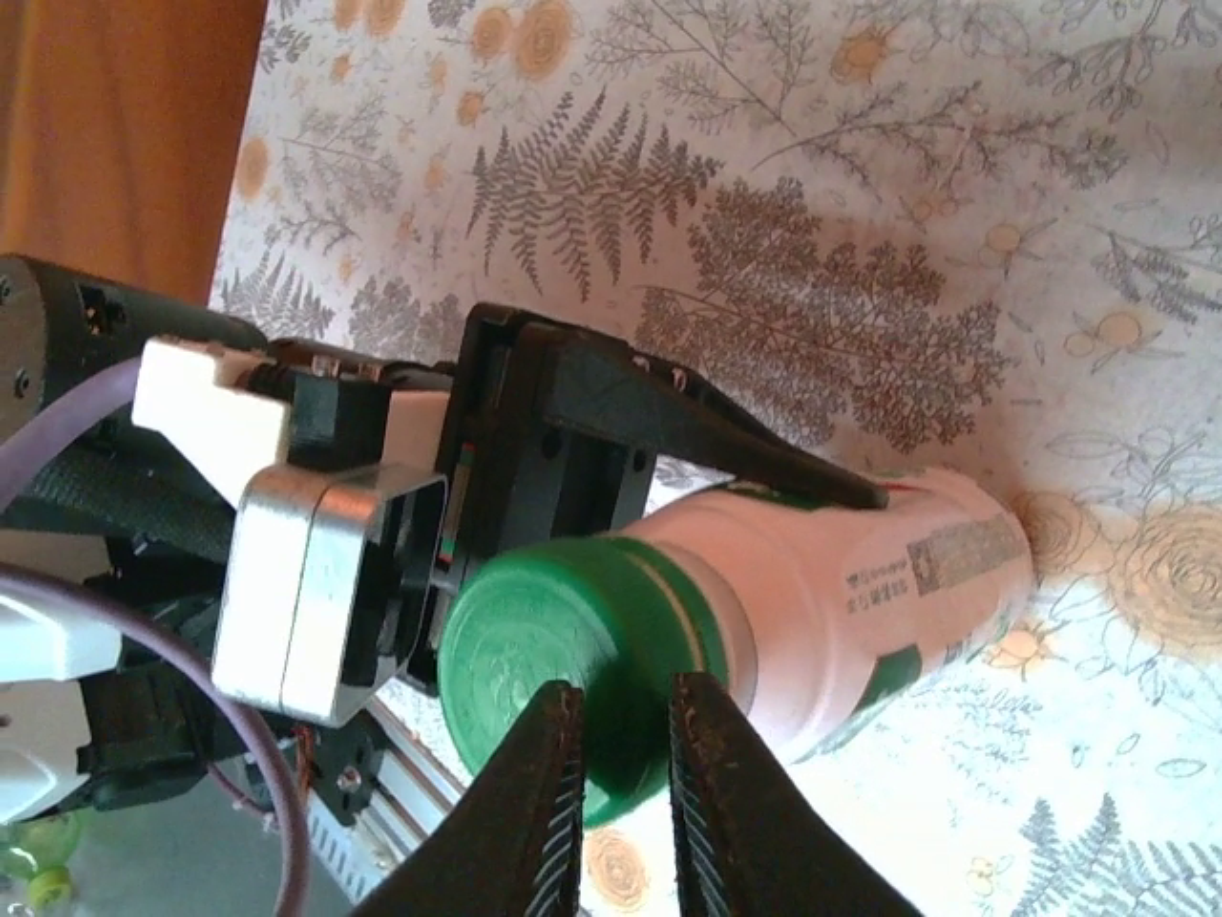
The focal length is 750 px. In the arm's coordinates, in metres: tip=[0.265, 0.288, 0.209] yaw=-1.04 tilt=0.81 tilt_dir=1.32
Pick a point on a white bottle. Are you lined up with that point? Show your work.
White bottle: pixel (860, 574)
Spot straight below the gripper: (629, 714)
Offset right in the picture ≈ 0.009 m
Offset up in the picture ≈ 0.013 m
Picture right, in the arm's axes = (cos(yaw), sin(yaw)) = (cos(-1.04), sin(-1.04)) = (0.506, -0.862)
Picture up, in the arm's axes = (-sin(yaw), cos(yaw)) = (0.862, 0.506)
Move = offset right * picture right + offset up * picture up = 0.009 * (0.506, -0.862) + 0.013 * (0.862, 0.506) = (0.016, -0.001) m
Target = tip + move = (0.265, 0.288) + (0.016, -0.001) = (0.281, 0.287) m
Distance to move = sqrt(0.016^2 + (-0.001)^2) = 0.016 m
Lined up (within 0.02 m)? 0.016 < 0.02, so yes
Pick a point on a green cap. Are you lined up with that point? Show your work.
Green cap: pixel (554, 650)
Spot straight below the gripper: (629, 714)
Offset right in the picture ≈ -0.009 m
Offset up in the picture ≈ 0.008 m
Picture right, in the arm's axes = (cos(yaw), sin(yaw)) = (cos(-1.04), sin(-1.04)) = (0.506, -0.862)
Picture up, in the arm's axes = (-sin(yaw), cos(yaw)) = (0.862, 0.506)
Move = offset right * picture right + offset up * picture up = -0.009 * (0.506, -0.862) + 0.008 * (0.862, 0.506) = (0.002, 0.012) m
Target = tip + move = (0.265, 0.288) + (0.002, 0.012) = (0.267, 0.300) m
Distance to move = sqrt(0.002^2 + 0.012^2) = 0.012 m
Lined up (within 0.02 m)? 0.012 < 0.02, so yes
